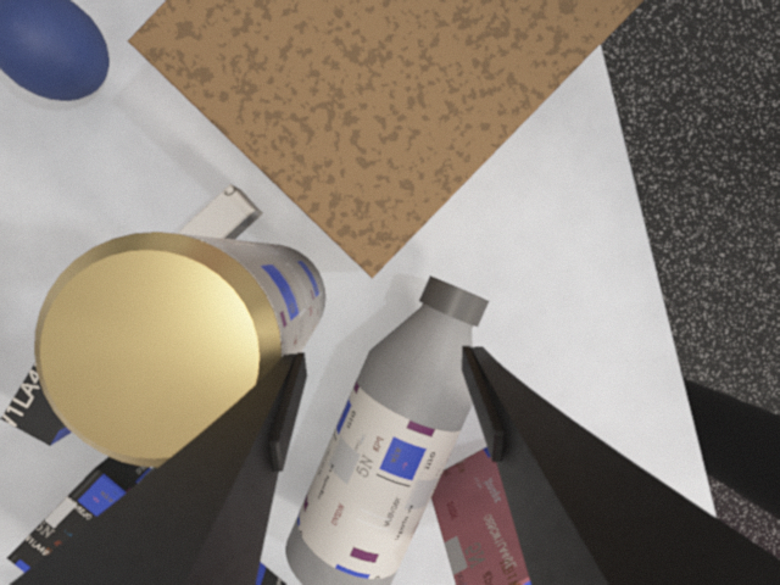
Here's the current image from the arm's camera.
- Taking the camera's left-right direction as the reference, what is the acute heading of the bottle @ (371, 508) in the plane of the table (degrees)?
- 67°
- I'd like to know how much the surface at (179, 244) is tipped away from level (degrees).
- 45°
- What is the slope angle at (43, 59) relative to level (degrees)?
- 39°
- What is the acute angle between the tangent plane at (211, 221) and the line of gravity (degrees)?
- 90°
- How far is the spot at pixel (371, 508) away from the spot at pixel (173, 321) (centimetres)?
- 12.9 cm
